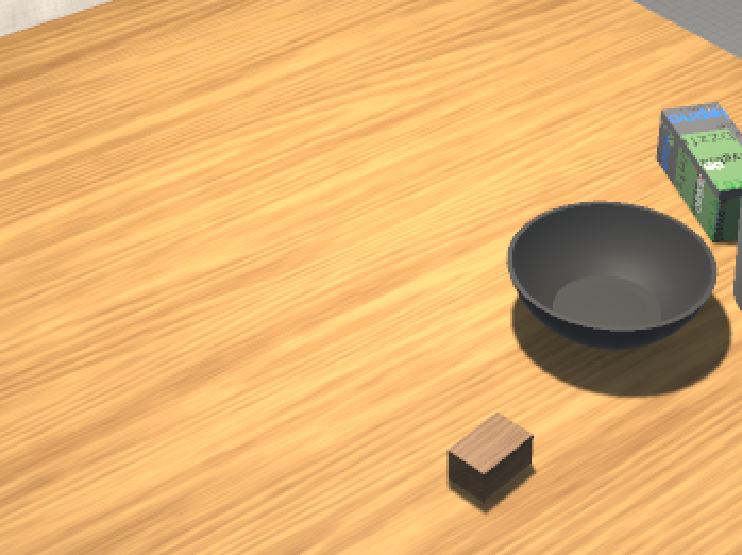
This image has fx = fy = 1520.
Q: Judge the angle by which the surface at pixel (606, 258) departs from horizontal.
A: 43 deg
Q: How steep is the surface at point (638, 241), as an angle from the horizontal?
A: 57 deg
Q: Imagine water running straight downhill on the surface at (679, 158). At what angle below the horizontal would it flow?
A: 89 deg
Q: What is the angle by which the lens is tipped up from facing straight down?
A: 52 deg
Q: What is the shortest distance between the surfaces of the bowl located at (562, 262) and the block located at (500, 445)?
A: 6.5 cm
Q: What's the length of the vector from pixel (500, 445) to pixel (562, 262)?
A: 16.4 cm
